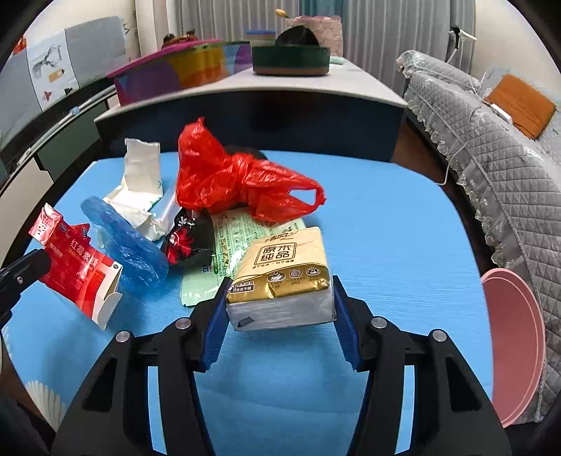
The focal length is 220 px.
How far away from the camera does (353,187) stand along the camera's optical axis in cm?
24.7

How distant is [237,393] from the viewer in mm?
116

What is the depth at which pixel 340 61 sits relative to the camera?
1.657ft

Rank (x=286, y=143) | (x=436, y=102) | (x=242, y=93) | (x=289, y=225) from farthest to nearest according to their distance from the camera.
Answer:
(x=436, y=102) > (x=286, y=143) > (x=242, y=93) > (x=289, y=225)

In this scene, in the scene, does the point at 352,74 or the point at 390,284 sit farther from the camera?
the point at 352,74

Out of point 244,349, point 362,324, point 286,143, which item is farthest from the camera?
point 286,143

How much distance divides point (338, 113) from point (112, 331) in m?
0.35

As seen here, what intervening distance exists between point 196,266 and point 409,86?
1674 millimetres

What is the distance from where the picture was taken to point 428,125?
34.85 inches

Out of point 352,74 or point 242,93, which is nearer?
point 242,93

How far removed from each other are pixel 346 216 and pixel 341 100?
15.3 cm

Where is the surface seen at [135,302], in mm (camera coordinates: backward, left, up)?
(-157, 133, -67)

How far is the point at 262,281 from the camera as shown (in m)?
0.10

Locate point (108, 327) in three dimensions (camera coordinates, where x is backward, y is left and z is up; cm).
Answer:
(-13.8, 16.0, -9.1)

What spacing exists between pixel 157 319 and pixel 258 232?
4.85 inches

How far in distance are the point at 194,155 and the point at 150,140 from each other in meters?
0.25

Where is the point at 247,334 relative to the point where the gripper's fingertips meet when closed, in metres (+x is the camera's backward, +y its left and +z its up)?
(-0.016, 0.025, -0.041)

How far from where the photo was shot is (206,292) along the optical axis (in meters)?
0.17

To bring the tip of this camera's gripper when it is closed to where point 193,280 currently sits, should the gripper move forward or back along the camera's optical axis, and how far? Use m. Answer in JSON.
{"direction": "forward", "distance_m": 0.044}

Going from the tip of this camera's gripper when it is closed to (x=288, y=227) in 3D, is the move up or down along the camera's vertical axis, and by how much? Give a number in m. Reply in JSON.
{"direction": "up", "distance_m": 0.039}

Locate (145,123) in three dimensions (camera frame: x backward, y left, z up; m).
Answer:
(-0.294, 0.239, 0.189)

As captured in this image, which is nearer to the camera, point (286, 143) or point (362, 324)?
point (362, 324)

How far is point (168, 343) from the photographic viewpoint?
6.2 centimetres

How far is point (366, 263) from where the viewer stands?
181 mm

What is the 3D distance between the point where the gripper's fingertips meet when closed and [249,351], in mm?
56

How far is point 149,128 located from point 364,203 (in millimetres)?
368

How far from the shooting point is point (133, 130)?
1.000ft
